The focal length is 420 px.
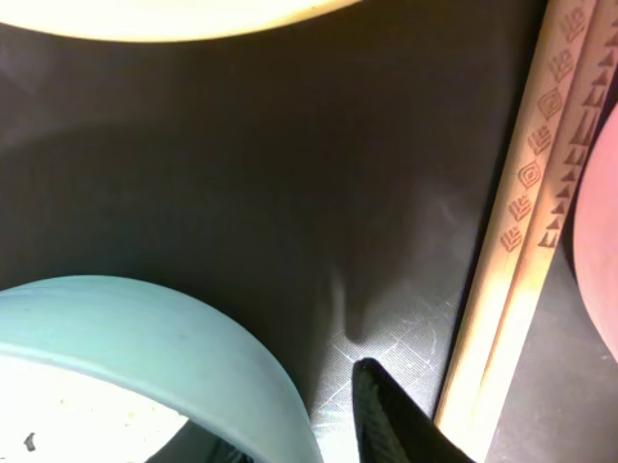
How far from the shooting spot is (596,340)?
4.24 inches

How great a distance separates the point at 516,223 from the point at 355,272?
0.125 ft

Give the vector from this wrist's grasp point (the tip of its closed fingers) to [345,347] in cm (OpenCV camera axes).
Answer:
(1.2, -0.4, 1.3)

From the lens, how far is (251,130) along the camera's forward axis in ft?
0.29

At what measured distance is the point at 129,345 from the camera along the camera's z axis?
67 mm

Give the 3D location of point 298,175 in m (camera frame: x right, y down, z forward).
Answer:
(-0.002, -0.012, 0.093)

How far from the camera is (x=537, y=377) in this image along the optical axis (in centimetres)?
11.2

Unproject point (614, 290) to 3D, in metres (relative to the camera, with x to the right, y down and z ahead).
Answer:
(0.053, 0.010, 0.073)

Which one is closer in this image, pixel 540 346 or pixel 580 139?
pixel 580 139

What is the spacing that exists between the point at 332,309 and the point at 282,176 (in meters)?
0.04

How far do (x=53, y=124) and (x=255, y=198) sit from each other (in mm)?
46

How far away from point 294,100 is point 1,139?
0.07 meters

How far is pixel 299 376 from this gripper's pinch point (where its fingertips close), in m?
0.02

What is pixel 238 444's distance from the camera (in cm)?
6.5

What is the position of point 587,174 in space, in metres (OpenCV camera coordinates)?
(0.057, -0.012, 0.086)

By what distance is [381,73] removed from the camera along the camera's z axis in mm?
86

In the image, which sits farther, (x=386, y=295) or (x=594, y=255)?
(x=386, y=295)

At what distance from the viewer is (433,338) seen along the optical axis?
10.7 centimetres

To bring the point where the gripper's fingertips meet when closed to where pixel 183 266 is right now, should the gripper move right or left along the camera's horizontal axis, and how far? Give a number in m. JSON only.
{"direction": "left", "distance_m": 0.028}

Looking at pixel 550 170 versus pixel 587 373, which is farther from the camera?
pixel 587 373

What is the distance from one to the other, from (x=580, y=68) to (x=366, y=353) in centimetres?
7.9

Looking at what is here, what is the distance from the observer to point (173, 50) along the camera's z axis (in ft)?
0.28

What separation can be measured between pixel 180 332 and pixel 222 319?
0.064ft

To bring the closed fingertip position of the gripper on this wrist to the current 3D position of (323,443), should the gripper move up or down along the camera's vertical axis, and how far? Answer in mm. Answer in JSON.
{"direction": "down", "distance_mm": 26}

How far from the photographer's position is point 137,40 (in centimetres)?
8.2
